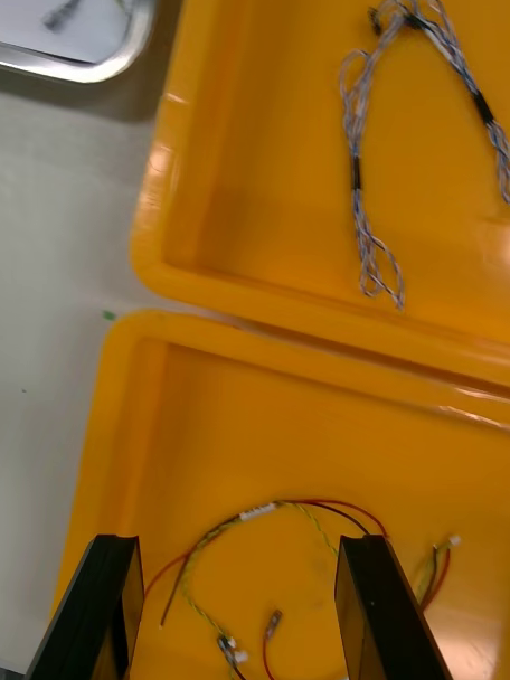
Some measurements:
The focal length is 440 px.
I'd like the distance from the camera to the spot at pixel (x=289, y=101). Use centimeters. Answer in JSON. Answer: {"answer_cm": 26.5}
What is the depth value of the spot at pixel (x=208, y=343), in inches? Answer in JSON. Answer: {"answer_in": 8.6}
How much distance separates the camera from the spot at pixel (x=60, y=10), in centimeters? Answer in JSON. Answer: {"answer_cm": 26.6}
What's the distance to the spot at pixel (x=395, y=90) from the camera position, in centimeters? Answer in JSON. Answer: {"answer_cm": 26.0}
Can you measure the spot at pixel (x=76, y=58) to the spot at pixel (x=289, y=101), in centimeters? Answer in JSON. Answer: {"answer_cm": 13.7}
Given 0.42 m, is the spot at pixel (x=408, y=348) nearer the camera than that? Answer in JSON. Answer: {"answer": true}
